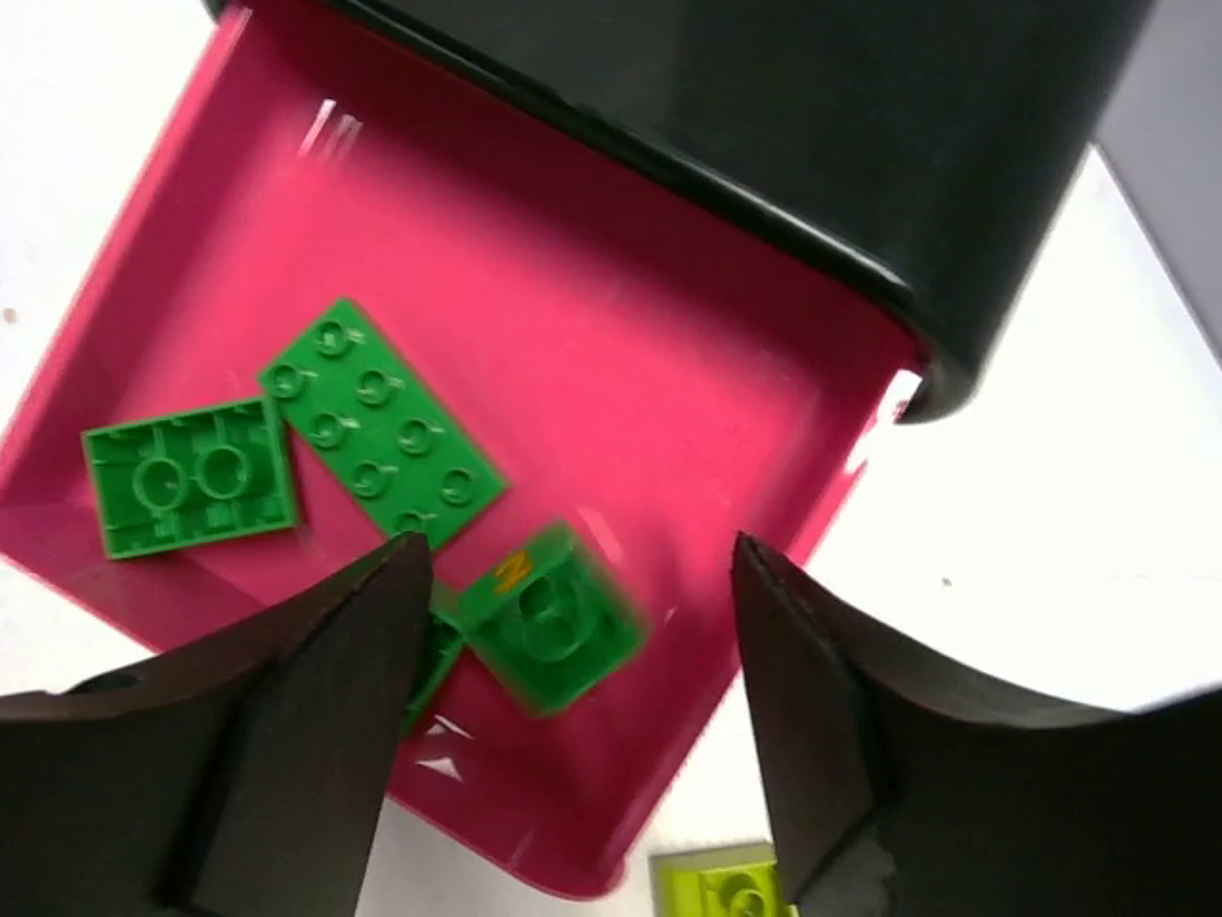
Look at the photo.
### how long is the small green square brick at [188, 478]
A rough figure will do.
2 inches

